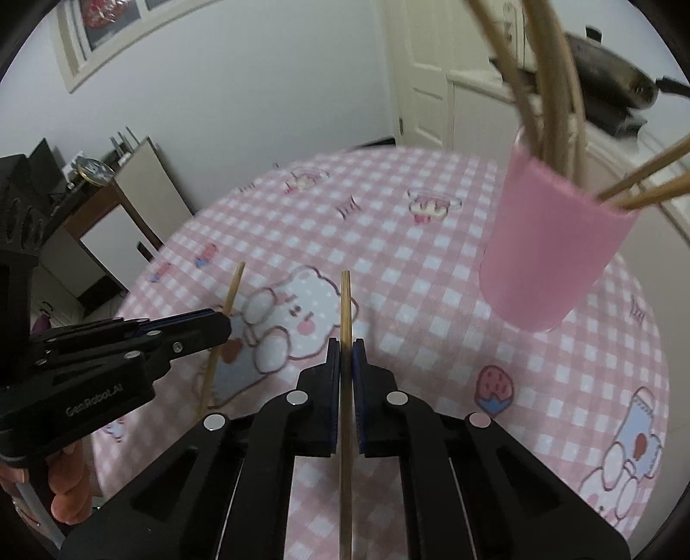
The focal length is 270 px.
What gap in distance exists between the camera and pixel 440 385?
140mm

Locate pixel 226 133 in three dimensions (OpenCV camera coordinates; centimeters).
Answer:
(-62.1, -78.2, 116.4)

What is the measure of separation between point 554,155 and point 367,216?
176mm

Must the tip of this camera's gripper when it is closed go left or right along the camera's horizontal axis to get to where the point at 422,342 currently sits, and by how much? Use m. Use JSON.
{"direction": "right", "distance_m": 0.048}

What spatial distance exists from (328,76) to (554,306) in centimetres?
151.9

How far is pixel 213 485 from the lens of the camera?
1.75 inches

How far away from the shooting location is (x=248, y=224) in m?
0.263

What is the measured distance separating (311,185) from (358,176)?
53 millimetres

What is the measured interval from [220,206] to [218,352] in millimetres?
199

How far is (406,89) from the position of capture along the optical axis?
1163 mm

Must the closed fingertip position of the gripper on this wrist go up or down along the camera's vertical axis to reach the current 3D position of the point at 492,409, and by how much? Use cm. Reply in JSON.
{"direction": "down", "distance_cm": 3.7}

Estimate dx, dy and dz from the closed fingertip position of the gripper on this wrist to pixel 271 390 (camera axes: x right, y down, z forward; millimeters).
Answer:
(-47, 33, 26)

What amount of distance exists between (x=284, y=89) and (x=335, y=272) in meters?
1.377

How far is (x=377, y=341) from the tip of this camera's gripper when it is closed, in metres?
0.040

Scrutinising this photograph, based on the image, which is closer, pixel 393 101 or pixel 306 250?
pixel 306 250

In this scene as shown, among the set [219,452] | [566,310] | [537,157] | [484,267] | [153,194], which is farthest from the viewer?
[153,194]

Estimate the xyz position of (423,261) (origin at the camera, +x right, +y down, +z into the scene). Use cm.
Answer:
(6.0, -1.5, 19.5)

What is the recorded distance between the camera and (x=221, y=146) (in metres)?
1.204

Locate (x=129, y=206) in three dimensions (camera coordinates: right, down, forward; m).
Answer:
(-0.734, -0.257, 0.672)

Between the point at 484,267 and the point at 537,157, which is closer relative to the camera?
the point at 537,157

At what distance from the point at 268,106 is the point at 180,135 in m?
0.494

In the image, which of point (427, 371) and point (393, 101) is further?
point (393, 101)

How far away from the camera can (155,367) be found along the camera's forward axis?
8.4 cm

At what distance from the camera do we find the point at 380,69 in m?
1.169

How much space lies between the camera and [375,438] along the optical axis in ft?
0.215

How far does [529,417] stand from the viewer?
0.114 meters

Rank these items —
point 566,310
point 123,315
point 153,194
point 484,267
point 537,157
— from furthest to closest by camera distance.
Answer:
point 153,194 > point 123,315 > point 484,267 > point 566,310 > point 537,157
